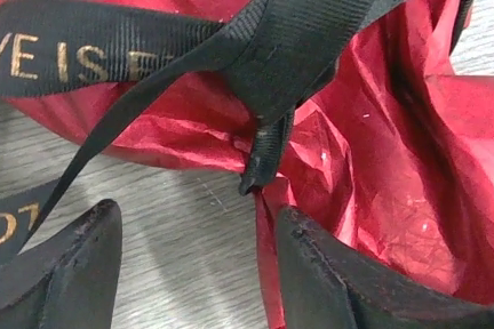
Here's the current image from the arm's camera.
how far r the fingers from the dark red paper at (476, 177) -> Around 8 centimeters
